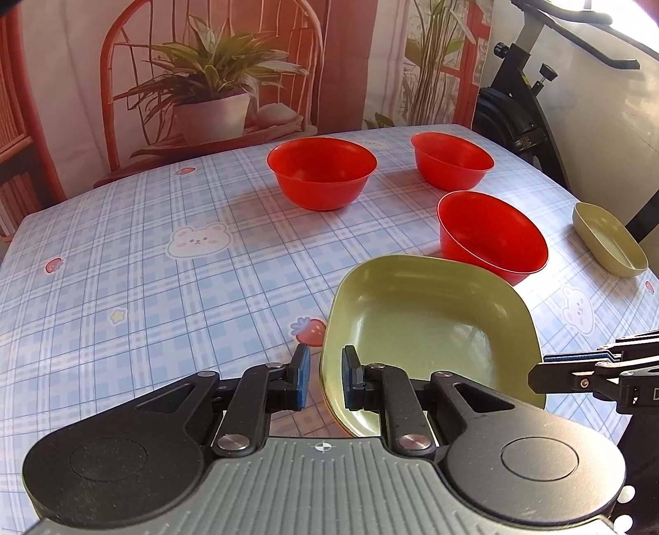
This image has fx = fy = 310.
> Between pixel (426, 81) and the checked tablecloth at (164, 308), which is nearer the lens? Answer in a sentence.
Depth-wise, of the checked tablecloth at (164, 308) and pixel (426, 81), the nearer is the checked tablecloth at (164, 308).
> Which is the more distant of the exercise bike at (535, 103) and the green plate at (428, 325)? Answer in a sentence.
Between the exercise bike at (535, 103) and the green plate at (428, 325), the object deeper in the scene is the exercise bike.
> What's the spatial distance between the green plate at (428, 325) and the checked tablecloth at (164, 308)? No need to be exact. Answer in a sentence.
The distance separating the green plate at (428, 325) and the checked tablecloth at (164, 308) is roughly 8 in.
> Camera distance of pixel (304, 420)? No need to be exact. Tell me briefly.
Looking through the camera, pixel (304, 420) is about 7 in away.
> Pixel (202, 292) is how far from the camera? No need to be exact. Tell me briefly.
The depth of pixel (202, 292) is 10 in.
> If I'm looking through this camera, how far away is pixel (501, 232)? No need to be exact. Answer in a sentence.
From the viewpoint of this photo, pixel (501, 232) is 11 in away.
